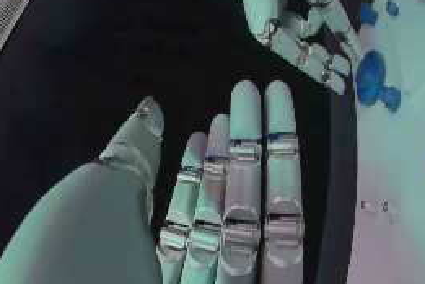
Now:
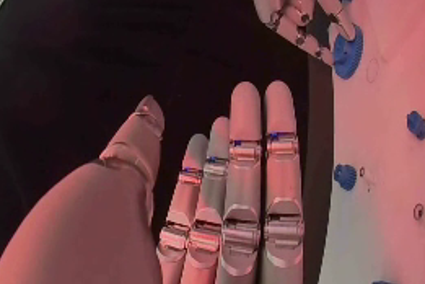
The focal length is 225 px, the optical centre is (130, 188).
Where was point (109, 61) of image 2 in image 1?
[128, 80]
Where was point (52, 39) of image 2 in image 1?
[70, 58]
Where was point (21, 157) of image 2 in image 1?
[40, 176]
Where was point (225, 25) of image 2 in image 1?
[242, 43]
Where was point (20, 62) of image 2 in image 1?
[37, 80]
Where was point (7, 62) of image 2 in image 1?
[24, 80]
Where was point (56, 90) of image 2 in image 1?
[74, 109]
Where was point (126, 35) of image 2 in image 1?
[144, 54]
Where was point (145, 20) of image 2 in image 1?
[163, 39]
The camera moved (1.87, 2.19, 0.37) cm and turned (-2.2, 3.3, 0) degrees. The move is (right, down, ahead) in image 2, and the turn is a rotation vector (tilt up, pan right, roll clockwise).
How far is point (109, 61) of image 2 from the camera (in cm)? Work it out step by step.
Same point in image 1: (128, 80)
Lens distortion: too large to triangulate
Depth by eye ≈ 65.0 cm
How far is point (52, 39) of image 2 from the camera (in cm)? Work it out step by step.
Same point in image 1: (70, 58)
Lens distortion: too large to triangulate
Depth by eye ≈ 72.9 cm
